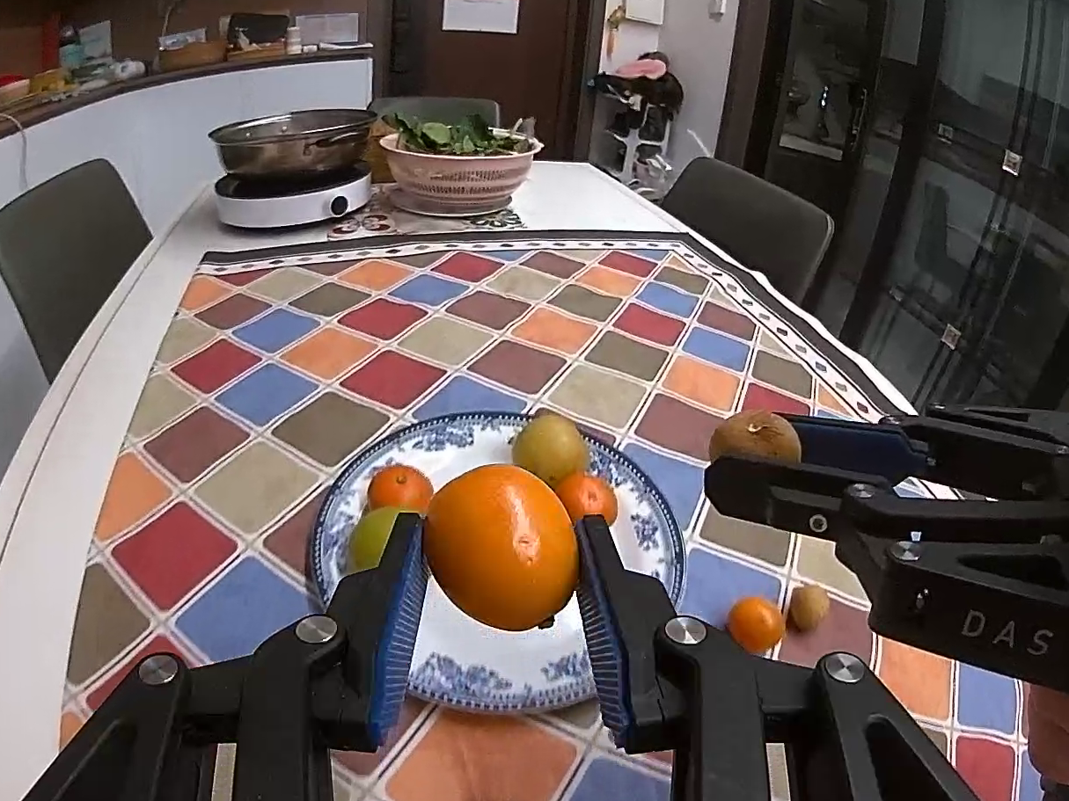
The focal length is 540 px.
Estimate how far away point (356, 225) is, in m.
0.74
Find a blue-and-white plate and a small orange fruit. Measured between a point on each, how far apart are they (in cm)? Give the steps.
Blue-and-white plate: pixel (473, 666), depth: about 24.1 cm
Small orange fruit: pixel (498, 535), depth: about 10.2 cm
Offset in the image plane: about 10.7 cm
Depth offset = 24.1 - 10.2 = 13.9 cm
Straight-line distance = sqrt(offset in the image plane^2 + depth offset^2) = sqrt(10.7^2 + 13.9^2) = 17.5 cm
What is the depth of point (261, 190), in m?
0.67
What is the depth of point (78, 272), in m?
0.62
